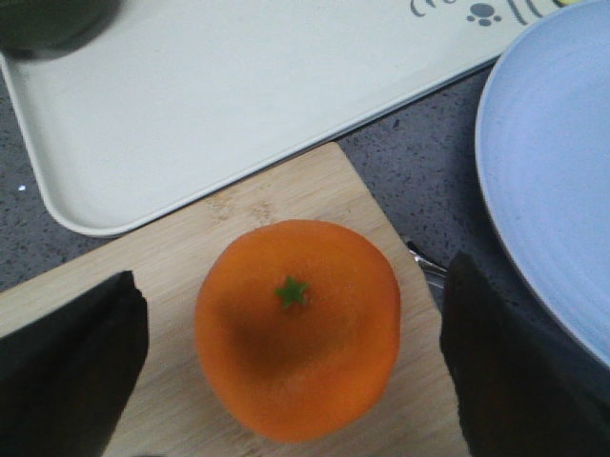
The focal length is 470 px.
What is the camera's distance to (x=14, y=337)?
74mm

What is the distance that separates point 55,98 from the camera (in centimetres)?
26.7

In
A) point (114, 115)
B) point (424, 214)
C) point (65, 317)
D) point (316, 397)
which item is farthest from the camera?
point (114, 115)

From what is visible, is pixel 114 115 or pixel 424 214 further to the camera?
pixel 114 115

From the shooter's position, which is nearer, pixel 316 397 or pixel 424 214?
pixel 316 397

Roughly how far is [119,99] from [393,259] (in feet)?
0.578

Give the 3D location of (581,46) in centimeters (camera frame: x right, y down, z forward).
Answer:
(15.5, -9.0, 26.4)

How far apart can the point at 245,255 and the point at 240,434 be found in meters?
0.074

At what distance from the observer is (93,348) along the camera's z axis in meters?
0.084

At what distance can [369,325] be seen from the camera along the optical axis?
5.74 inches

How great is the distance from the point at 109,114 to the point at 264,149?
0.298 feet

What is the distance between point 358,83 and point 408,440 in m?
0.182

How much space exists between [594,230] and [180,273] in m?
0.198

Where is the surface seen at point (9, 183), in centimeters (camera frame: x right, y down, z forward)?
(-15.5, -1.3, 24.5)

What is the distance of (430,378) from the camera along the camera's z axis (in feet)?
0.616

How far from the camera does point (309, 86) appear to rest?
267 mm

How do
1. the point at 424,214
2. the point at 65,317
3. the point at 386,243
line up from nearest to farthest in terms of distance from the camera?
the point at 65,317 → the point at 386,243 → the point at 424,214

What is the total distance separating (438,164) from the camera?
24.9cm

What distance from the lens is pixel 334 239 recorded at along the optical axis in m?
0.160

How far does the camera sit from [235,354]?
0.475 ft

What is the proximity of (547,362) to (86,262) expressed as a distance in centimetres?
19.1

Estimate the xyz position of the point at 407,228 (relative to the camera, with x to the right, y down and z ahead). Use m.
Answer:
(0.051, 0.010, 0.232)
